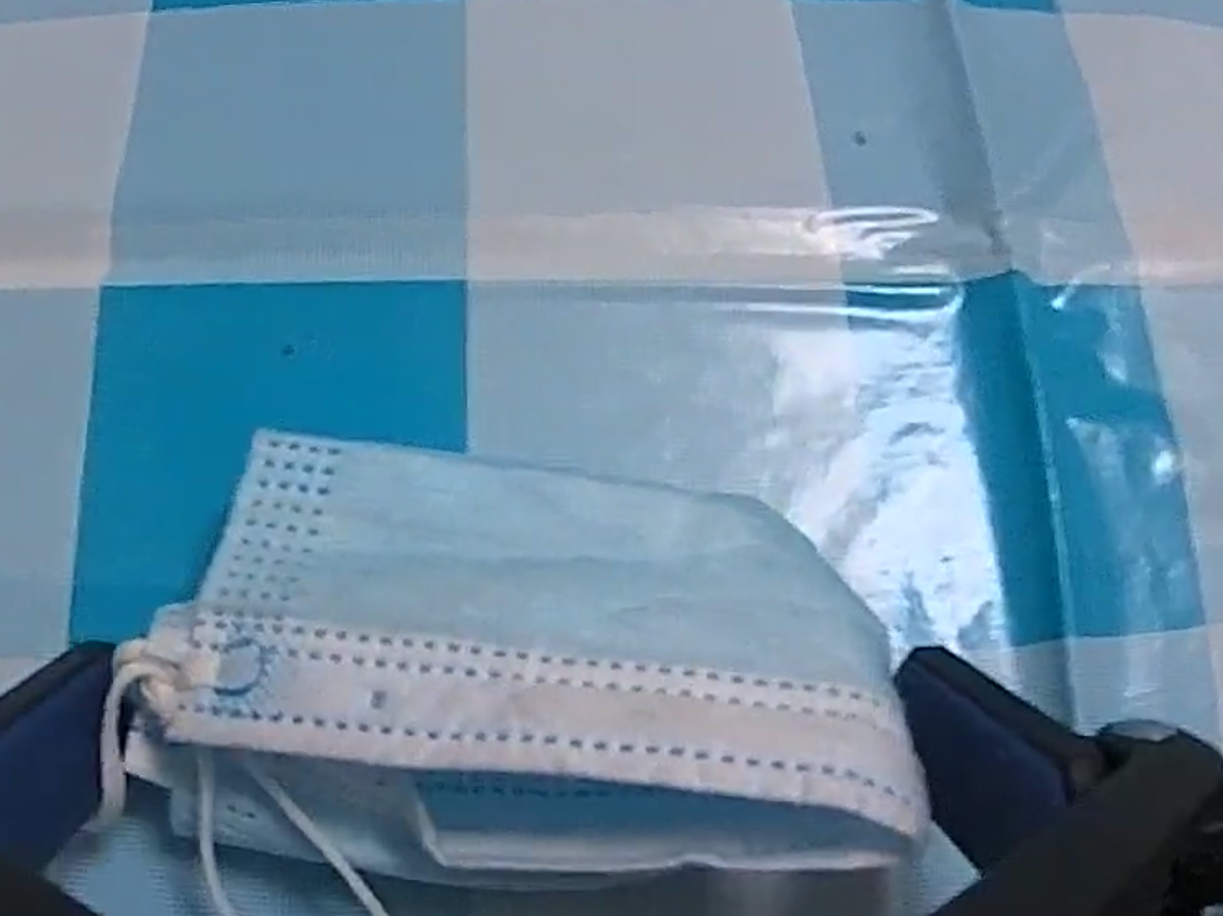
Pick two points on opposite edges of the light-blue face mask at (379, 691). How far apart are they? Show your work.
Actual span ≈ 8.3 cm
Edges: (122, 746), (850, 592)
Span in pixels = √((850 − 122)² + (746 − 592)²) = 744 px
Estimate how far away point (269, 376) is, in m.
0.167
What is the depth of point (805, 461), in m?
0.163
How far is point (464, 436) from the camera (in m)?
0.164
